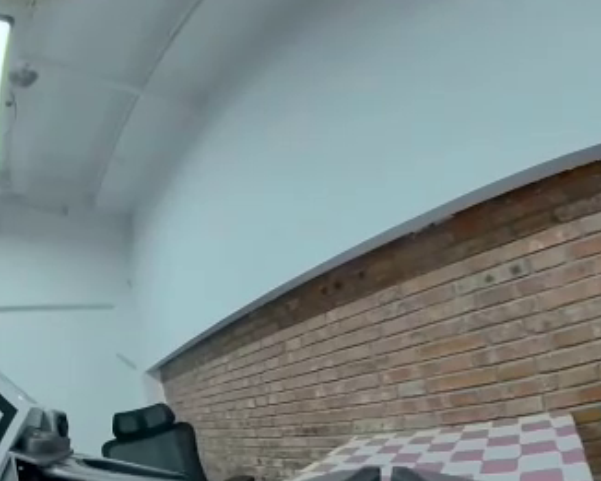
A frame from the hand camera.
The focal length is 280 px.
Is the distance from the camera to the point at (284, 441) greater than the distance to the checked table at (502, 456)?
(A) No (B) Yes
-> B
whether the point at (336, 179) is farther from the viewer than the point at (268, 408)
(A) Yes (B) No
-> B
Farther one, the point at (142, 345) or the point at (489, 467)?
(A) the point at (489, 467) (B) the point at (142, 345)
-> B
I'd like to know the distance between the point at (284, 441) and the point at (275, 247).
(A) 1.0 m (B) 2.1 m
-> A
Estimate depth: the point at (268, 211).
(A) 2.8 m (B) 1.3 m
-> B
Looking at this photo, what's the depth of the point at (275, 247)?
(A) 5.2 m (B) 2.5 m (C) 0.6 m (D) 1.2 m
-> D
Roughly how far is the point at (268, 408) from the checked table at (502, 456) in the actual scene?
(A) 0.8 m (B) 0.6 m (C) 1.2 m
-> C
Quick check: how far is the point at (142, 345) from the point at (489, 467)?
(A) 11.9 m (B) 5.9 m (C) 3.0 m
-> C
